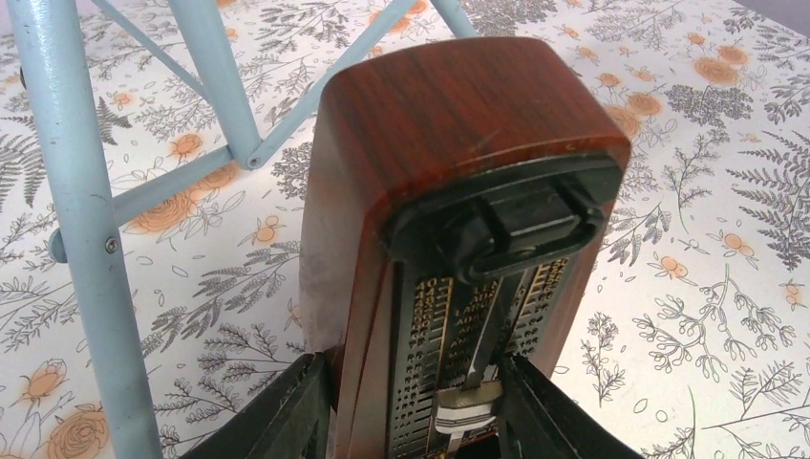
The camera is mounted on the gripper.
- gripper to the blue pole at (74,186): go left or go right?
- Left.
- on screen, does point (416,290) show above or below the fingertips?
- Above.
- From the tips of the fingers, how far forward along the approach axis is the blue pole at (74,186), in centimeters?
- 3.0cm.
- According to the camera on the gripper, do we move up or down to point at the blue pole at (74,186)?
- Up.
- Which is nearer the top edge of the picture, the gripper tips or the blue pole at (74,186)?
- The blue pole at (74,186).
